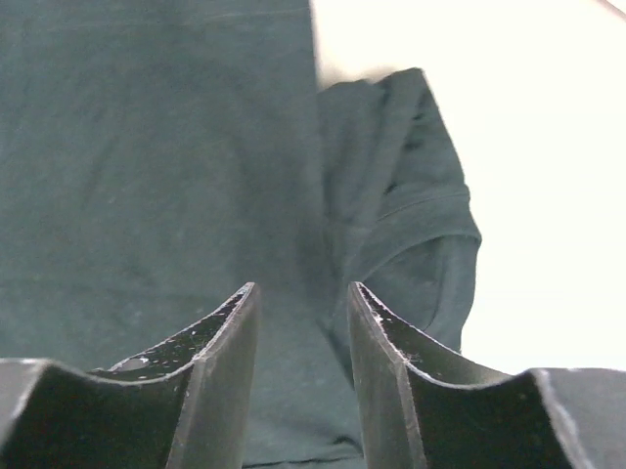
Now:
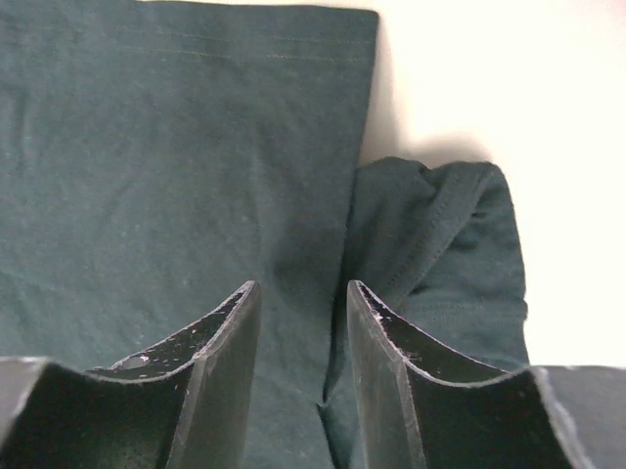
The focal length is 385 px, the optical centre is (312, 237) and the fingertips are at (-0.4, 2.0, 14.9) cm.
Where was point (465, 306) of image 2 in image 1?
[424, 194]
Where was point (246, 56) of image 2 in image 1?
[203, 19]
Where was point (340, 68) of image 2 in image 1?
[289, 18]
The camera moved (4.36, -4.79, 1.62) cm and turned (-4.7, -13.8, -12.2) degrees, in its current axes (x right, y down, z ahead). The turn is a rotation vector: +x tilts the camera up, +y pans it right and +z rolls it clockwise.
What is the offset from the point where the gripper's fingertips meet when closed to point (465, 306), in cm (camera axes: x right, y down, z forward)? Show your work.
Match in image 1: (424, 194)
Lens distortion: small
Corrected for the turn = (424, 194) rotated by (4.7, 13.8, 12.2) degrees = (547, 194)
Shift in y = 194 - 306 = -112 px
Pixels from centre = 194 - 237 = -43 px
Depth = (focal length · move down - pixels from centre · move ahead) / shift = (385 · (-4.79) - (-43) · 1.62) / (-112) = (-1844.15 - (-69.66)) / (-112) = -1774.49 / (-112) = 15.8 cm
Right of the camera = (x - centre x) · depth / focal length = (465 - 312) · 15.8 / 385 = 6.3 cm
Down from the camera = (y - centre y) · depth / focal length = (306 - 237) · 15.8 / 385 = 2.8 cm
Offset = (right, down, depth) - fingertips = (6.3, 2.8, 15.8) - (-0.4, 2.0, 14.9) = (6.7, 0.8, 0.9) cm
Between the fingers? no
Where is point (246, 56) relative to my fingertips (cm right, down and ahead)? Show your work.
Match in image 1: (203, 19)
Lens distortion: small
Corrected for the turn = (203, 19) rotated by (4.7, 13.8, 12.2) degrees = (347, -28)
Shift in x = 347 - 246 = 101 px
Pixels from centre = 347 - 312 = 35 px
Depth = (focal length · move right - pixels from centre · move ahead) / shift = (385 · 4.36 - 35 · 1.62) / 101 = (1678.6 - 56.7) / 101 = 1621.9 / 101 = 16.1 cm
Right of the camera = (x - centre x) · depth / focal length = (246 - 312) · 16.1 / 385 = -2.8 cm
Down from the camera = (y - centre y) · depth / focal length = (56 - 237) · 16.1 / 385 = -7.6 cm
Offset = (right, down, depth) - fingertips = (-2.8, -7.6, 16.1) - (-0.4, 2.0, 14.9) = (-2.4, -9.6, 1.2) cm
Between the fingers? no
